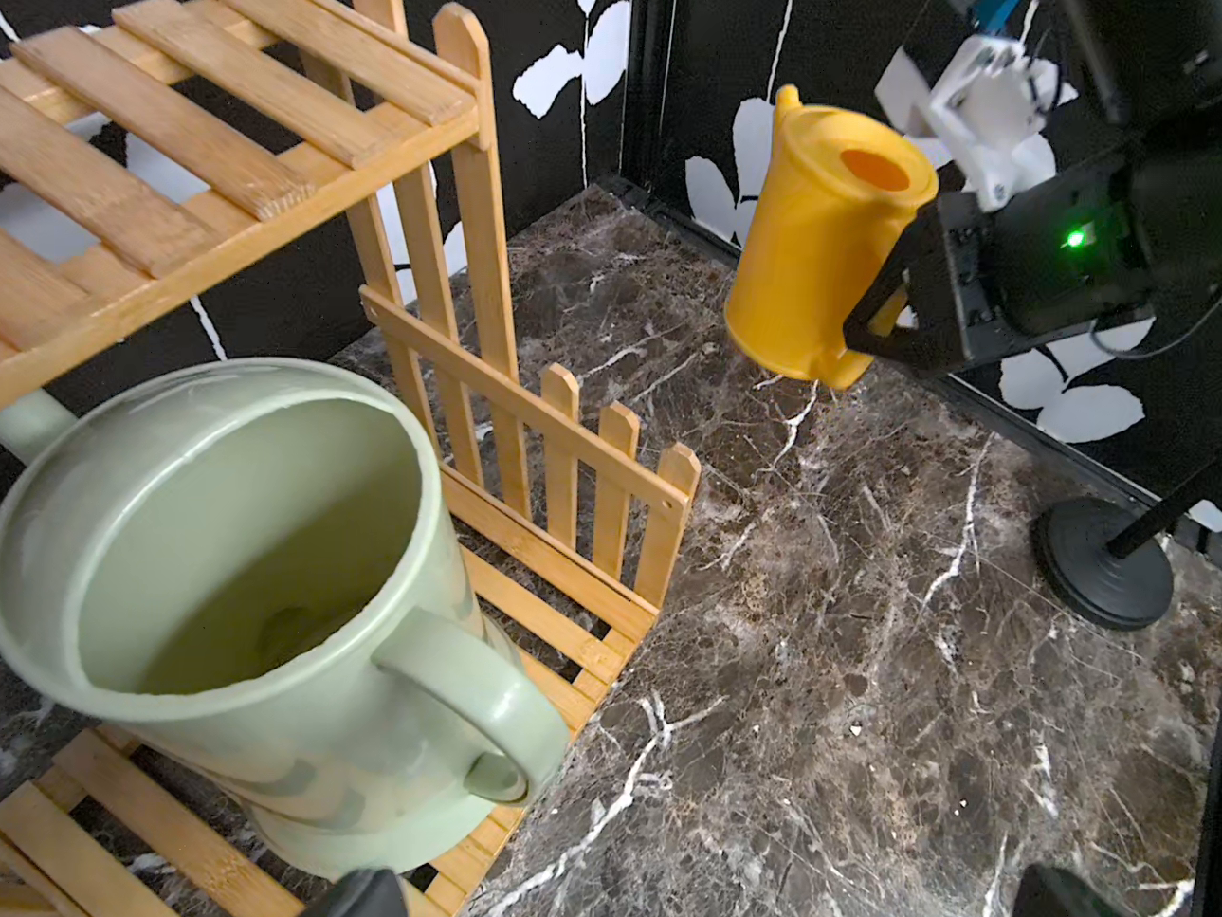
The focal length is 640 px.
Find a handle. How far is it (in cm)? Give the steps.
Location: (428, 652)
Edges: (410, 611), (539, 787)
Span in pixels = sqrt((539 - 410)^2 + (787 - 611)^2) = 218 px
True span ≈ 6.2 cm
Distance = focal length * true span / span in pixels = 640 * 6.2 / 218 = 18.2 cm
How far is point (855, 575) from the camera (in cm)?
48.5
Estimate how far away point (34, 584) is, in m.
0.159
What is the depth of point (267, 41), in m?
0.218
